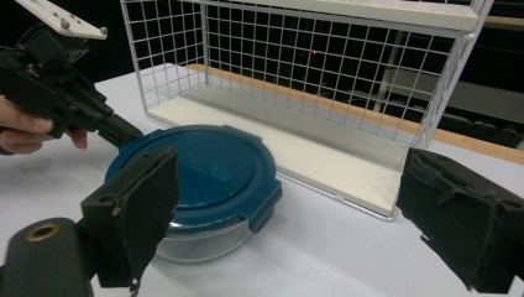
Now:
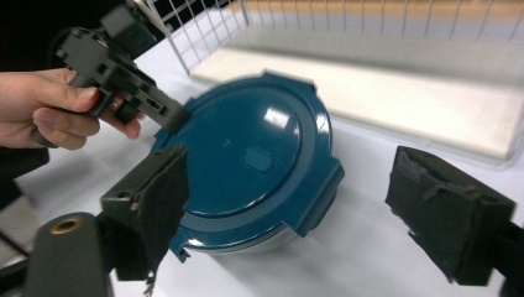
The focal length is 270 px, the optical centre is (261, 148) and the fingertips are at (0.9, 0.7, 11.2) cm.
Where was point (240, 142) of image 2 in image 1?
[205, 163]
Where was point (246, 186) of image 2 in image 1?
[211, 190]
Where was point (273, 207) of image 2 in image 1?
[232, 205]
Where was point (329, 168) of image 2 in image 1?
[275, 189]
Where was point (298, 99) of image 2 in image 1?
[250, 144]
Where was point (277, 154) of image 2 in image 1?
[236, 173]
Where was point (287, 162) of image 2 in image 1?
[244, 179]
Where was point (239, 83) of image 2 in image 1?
[201, 126]
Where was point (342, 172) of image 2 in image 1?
[281, 193]
